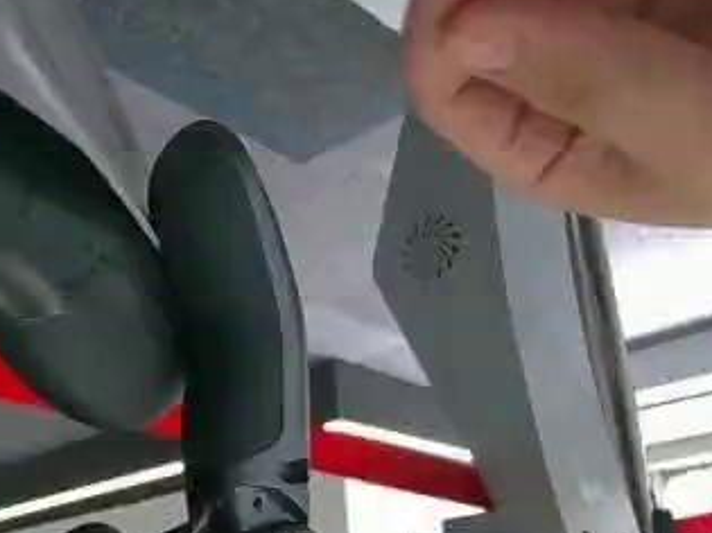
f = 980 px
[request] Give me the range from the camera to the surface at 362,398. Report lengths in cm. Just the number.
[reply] 341.5
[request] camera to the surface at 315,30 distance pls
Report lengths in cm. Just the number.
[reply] 172.2
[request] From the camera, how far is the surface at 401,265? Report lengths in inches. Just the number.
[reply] 53.3
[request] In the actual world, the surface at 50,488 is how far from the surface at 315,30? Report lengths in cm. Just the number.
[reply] 311.3
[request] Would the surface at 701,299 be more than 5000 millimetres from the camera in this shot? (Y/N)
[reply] N
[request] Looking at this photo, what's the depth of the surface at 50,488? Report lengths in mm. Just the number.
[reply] 4188
